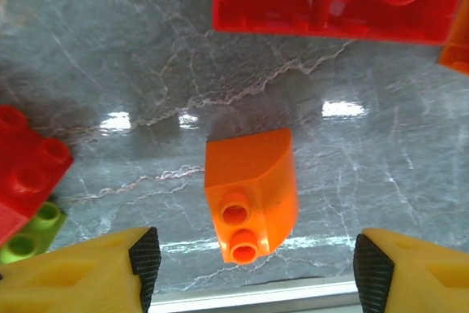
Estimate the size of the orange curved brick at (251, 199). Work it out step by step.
Actual size: about 4.1 cm
Endpoints: (246, 136), (256, 258)
Apparent size = sqrt((256 - 246)^2 + (258 - 136)^2) = 122 px
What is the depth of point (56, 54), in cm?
9.9
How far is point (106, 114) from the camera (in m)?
0.11
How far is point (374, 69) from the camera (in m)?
0.11
